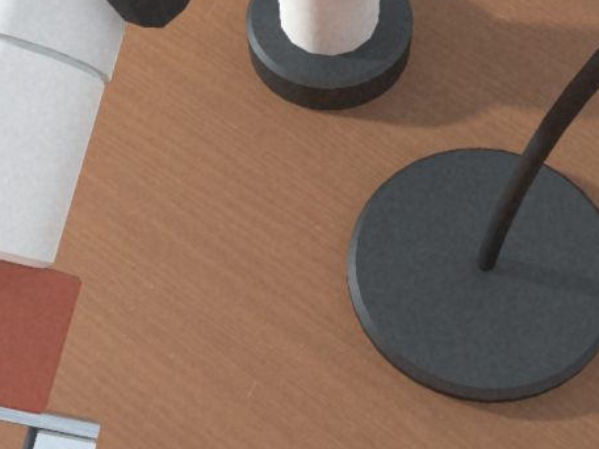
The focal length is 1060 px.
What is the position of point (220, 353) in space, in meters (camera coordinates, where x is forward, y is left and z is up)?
(0.645, 0.048, -0.078)

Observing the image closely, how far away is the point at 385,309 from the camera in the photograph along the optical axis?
24.99 inches

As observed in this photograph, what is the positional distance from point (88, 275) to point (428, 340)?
0.217 m

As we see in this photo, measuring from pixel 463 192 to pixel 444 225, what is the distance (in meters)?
0.026

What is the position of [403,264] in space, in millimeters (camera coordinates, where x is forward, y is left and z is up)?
(647, -64, -25)

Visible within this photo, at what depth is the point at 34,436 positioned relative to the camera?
41.2 cm

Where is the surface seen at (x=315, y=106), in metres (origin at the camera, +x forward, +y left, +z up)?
(0.712, -0.011, 0.079)

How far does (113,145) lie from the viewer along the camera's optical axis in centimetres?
71.3

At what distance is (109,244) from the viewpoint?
680 mm

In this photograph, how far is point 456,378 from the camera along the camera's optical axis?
0.614m

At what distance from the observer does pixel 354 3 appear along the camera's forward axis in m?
0.654

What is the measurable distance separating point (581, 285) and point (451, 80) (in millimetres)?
176

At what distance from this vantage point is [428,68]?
28.81 inches

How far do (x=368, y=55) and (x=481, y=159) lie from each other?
0.102 meters

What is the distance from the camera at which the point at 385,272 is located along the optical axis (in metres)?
0.645

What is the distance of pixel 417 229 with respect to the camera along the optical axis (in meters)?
0.658
